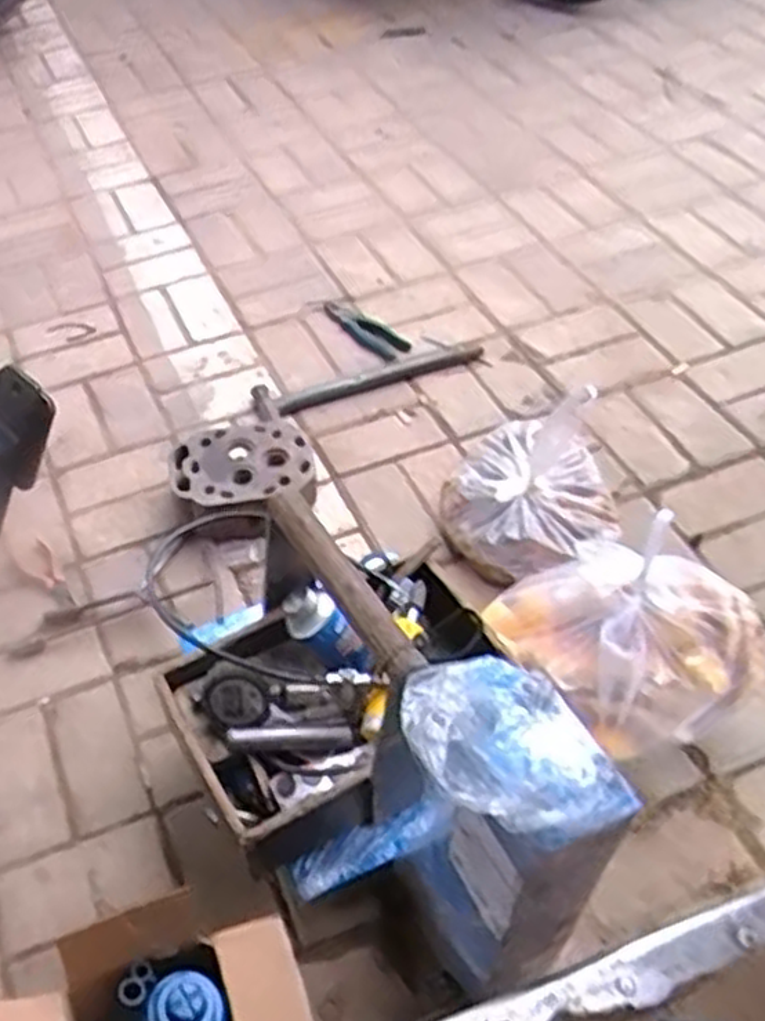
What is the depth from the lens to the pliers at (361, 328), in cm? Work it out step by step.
Edge pixels: (324, 303), (405, 356)
True span across the line of sight ~ 16.8 cm
Apparent span = sqrt((405 - 324)**2 + (356 - 303)**2) = 97 px
Focal length ~ 910 px
Depth = focal length * true span / apparent span = 910 * 16.8 / 97 = 157.6 cm
